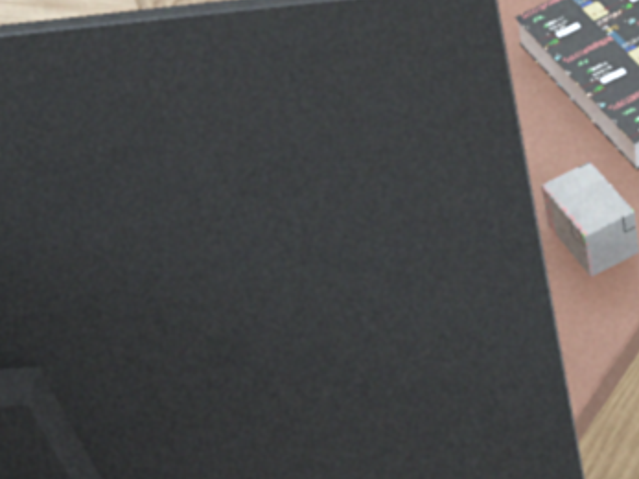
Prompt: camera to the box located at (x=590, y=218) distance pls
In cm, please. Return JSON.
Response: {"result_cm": 115.3}

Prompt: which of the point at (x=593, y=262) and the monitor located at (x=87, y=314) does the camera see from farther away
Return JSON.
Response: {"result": "point at (x=593, y=262)"}

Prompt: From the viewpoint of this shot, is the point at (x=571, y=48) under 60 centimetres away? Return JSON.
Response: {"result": false}

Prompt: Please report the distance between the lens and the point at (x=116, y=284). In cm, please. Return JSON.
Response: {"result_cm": 79.9}

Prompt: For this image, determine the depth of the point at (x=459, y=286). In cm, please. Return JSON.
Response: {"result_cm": 77.2}

